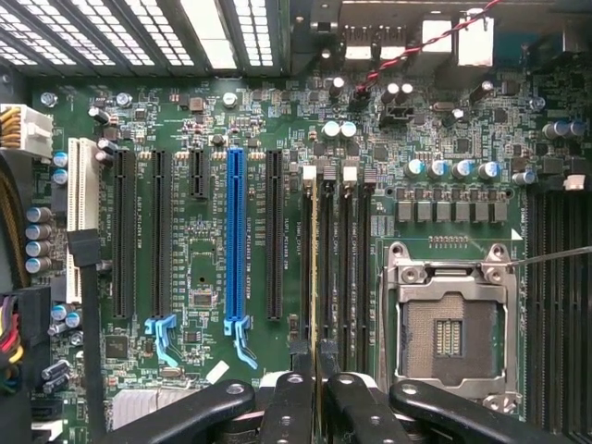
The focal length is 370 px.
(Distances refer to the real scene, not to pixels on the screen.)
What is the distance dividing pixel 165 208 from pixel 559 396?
239 millimetres

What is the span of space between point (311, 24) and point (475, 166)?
116 mm

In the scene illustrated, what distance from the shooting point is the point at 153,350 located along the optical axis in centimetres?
20.1

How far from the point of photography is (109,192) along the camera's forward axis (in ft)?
0.66

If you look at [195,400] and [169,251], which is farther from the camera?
[169,251]

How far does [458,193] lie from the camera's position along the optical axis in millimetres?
201

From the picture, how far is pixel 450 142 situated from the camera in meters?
0.20

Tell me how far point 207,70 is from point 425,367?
0.20 meters

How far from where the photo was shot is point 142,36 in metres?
0.16

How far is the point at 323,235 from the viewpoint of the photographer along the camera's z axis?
0.20 meters

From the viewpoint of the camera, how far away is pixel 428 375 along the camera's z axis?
0.20 m

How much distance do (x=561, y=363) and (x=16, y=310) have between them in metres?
0.29

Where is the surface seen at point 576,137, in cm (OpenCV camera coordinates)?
(15.7, -5.0, 20.0)

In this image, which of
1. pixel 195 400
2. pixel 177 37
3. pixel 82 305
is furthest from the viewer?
pixel 82 305

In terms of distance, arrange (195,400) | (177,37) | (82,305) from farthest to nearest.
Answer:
(82,305) > (177,37) > (195,400)

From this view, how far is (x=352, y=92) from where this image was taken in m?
0.20

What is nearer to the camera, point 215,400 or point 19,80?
point 215,400

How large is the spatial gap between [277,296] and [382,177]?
0.09 meters

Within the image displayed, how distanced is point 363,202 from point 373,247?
0.084 ft

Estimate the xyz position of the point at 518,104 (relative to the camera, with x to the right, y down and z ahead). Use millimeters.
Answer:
(126, -69, 203)

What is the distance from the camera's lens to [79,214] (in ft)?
0.61

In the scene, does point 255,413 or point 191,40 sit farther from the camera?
point 191,40

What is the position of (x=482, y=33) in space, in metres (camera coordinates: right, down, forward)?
(0.090, -0.093, 0.173)
